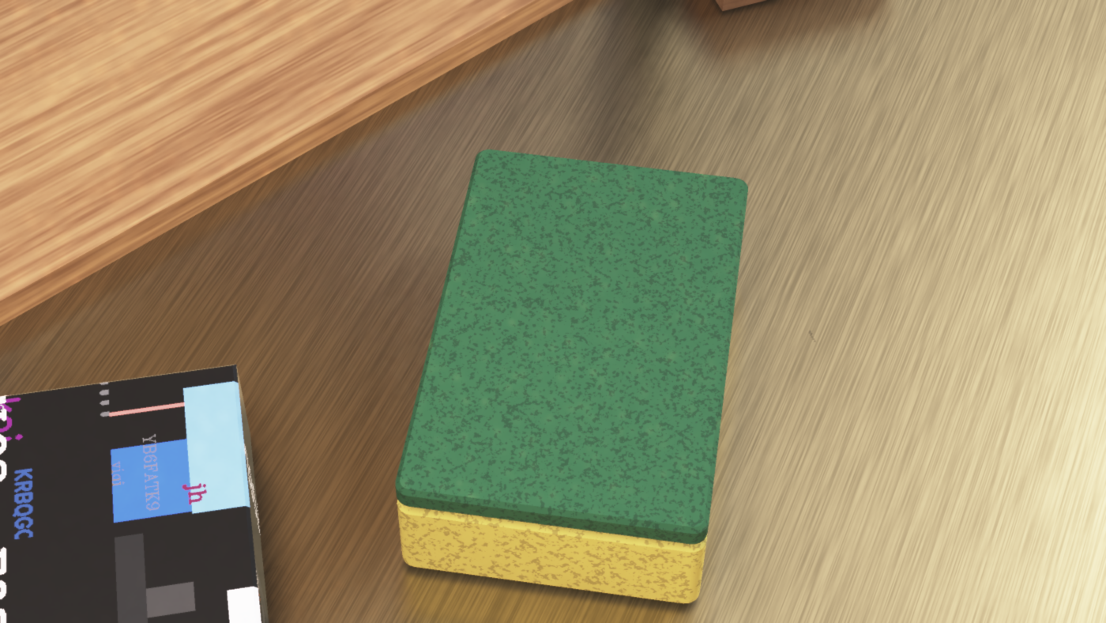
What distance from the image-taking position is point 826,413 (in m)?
0.44

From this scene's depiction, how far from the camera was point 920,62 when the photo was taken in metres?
0.51

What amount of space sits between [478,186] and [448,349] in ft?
0.16

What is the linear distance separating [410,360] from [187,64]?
0.11 m

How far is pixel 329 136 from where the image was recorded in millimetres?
491

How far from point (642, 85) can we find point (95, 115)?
0.14 metres

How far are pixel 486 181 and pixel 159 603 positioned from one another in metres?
0.13

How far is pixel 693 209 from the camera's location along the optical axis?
0.44m

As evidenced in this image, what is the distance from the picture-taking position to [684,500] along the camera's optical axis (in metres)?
0.38

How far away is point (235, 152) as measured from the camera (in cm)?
47.7

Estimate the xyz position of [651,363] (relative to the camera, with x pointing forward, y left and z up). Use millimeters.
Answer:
(407, -21, -11)

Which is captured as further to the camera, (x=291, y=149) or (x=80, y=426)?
(x=291, y=149)

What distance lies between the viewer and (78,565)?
14.84 inches

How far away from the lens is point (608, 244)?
42.8 centimetres

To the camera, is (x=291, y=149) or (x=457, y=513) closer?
(x=457, y=513)

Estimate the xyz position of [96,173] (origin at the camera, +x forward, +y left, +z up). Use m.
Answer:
(0.472, 0.115, 0.035)

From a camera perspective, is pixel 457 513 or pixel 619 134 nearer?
pixel 457 513
